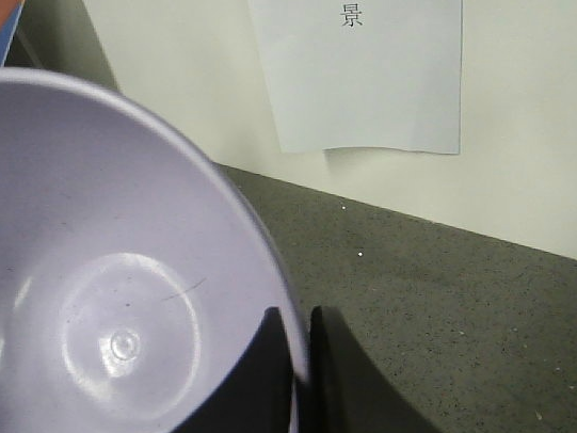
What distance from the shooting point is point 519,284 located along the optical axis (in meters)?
0.54

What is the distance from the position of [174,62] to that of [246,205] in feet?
2.23

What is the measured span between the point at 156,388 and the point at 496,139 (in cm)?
44.2

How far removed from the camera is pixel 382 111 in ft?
1.79

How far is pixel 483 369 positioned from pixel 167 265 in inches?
16.08

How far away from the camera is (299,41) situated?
1.702ft

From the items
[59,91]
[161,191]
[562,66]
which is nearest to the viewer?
[59,91]

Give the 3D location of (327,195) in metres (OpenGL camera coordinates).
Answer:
(0.054, 0.028, -0.717)

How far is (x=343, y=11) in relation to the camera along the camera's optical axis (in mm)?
485

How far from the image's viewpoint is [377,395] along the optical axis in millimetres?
81

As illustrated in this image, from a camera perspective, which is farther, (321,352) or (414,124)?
(414,124)

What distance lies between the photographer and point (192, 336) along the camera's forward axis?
0.16m

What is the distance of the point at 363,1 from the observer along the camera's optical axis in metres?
0.47

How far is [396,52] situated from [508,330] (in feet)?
0.94

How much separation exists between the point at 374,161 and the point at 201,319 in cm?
50.0

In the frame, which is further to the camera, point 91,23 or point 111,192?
point 91,23

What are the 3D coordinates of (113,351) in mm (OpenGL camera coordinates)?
(-52, -40, -160)

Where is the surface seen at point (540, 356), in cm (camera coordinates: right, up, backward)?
(22.8, -12.7, -47.7)

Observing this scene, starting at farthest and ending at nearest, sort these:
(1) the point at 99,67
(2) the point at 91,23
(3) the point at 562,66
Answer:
(1) the point at 99,67, (2) the point at 91,23, (3) the point at 562,66

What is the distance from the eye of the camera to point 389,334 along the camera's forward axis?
53.3 cm

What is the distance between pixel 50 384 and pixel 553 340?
0.46 meters

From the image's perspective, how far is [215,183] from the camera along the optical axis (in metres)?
0.12
